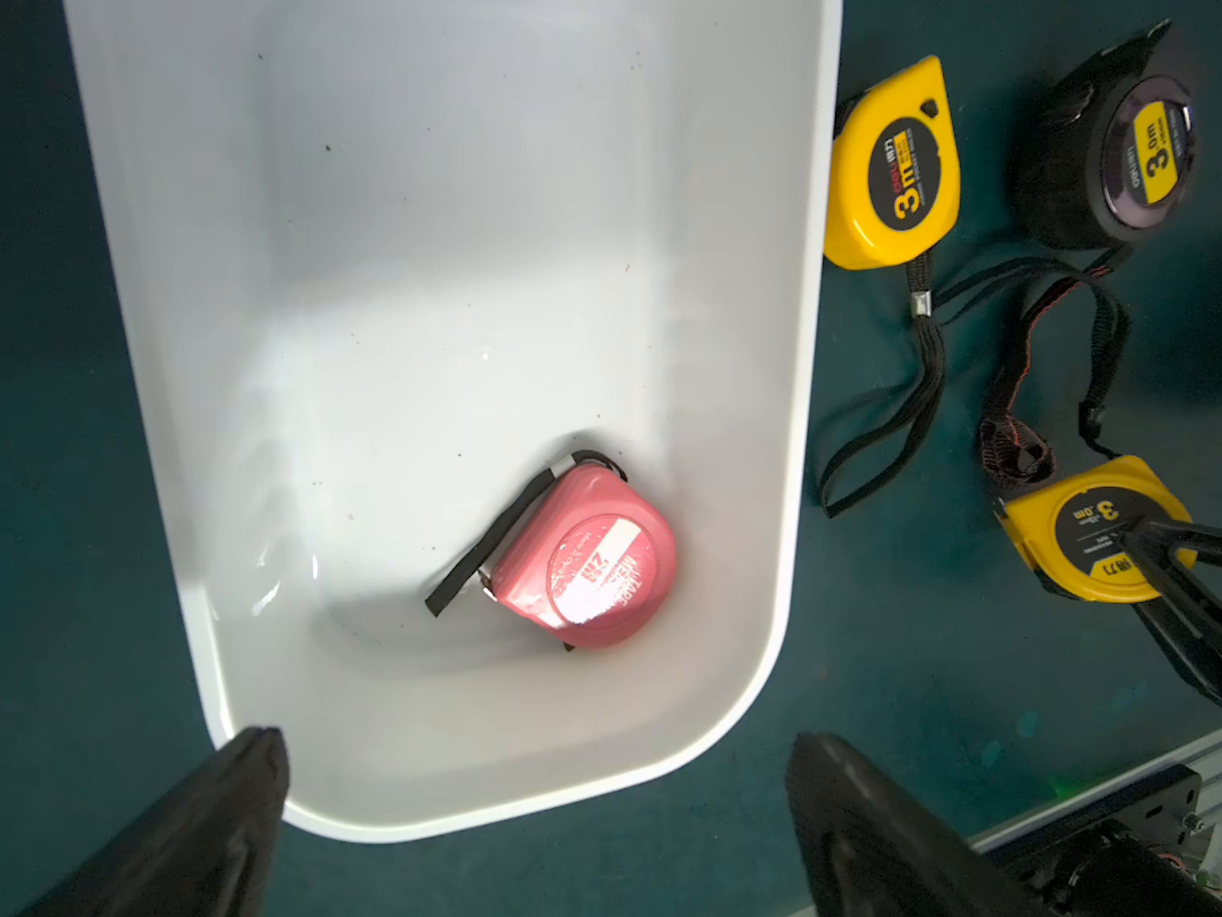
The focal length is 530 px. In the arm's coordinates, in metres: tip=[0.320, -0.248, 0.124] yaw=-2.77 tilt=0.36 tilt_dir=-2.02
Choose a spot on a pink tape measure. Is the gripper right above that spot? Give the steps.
Pink tape measure: at (581, 574)
Where the gripper would land: (462, 541)
Offset right in the image: about 0.041 m
Offset up in the image: about -0.008 m
Image right, in the arm's axes = (cos(yaw), sin(yaw)) = (cos(-2.77), sin(-2.77)) = (-0.932, -0.363)
Image up, in the arm's axes = (-sin(yaw), cos(yaw)) = (0.363, -0.932)
Move = offset right * image right + offset up * image up = 0.041 * (-0.932, -0.363) + (-0.008) * (0.363, -0.932) = (-0.041, -0.007) m
Goal = tip + move = (0.320, -0.248) + (-0.041, -0.007) = (0.279, -0.255) m
Length of the move = sqrt((-0.041)^2 + (-0.007)^2) = 0.042 m
Lined up (within 0.02 m)? 0.042 >= 0.02, so no
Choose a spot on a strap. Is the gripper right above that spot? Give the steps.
Strap: at (476, 558)
Where the gripper would land: (462, 541)
Offset right in the image: about 0.005 m
Offset up in the image: about -0.005 m
Image right, in the arm's axes = (cos(yaw), sin(yaw)) = (cos(-2.77), sin(-2.77)) = (-0.932, -0.363)
Image up, in the arm's axes = (-sin(yaw), cos(yaw)) = (0.363, -0.932)
Move = offset right * image right + offset up * image up = 0.005 * (-0.932, -0.363) + (-0.005) * (0.363, -0.932) = (-0.006, 0.003) m
Goal = tip + move = (0.320, -0.248) + (-0.006, 0.003) = (0.314, -0.245) m
Length of the move = sqrt((-0.006)^2 + 0.003^2) = 0.007 m
Lined up (within 0.02 m)? 0.007 < 0.02, so yes
